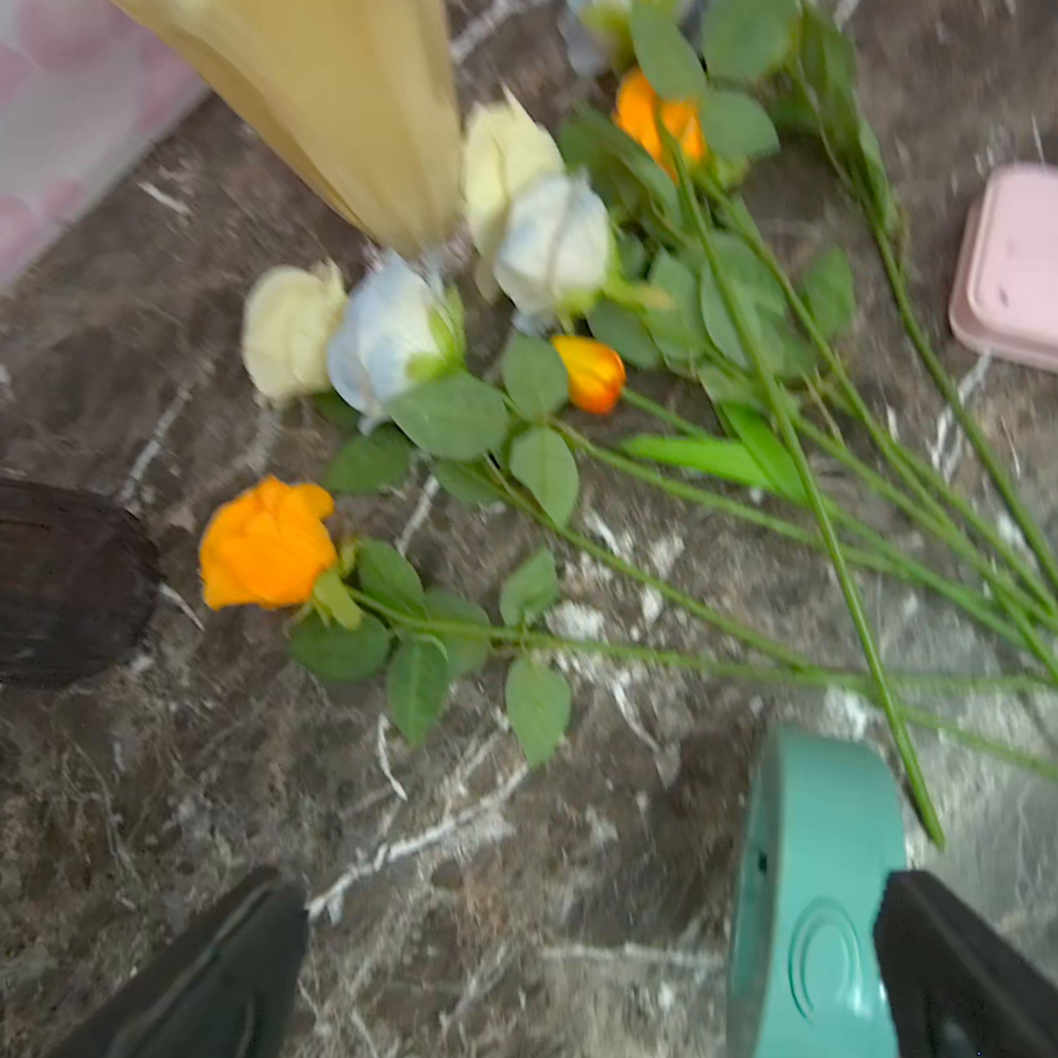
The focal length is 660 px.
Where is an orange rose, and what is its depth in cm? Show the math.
Position in the image: (266, 550)
Edge pixels: (266, 477), (269, 606)
Span in the image = √((269 − 266)² + (606 − 477)²) = 129 px
Physical span ≈ 6.2 cm
Depth = focal length × physical span / span in the image = 660 × 6.2 / 129 = 31.7 cm
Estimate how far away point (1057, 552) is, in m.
0.34
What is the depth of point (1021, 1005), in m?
0.07
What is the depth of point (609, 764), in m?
0.34
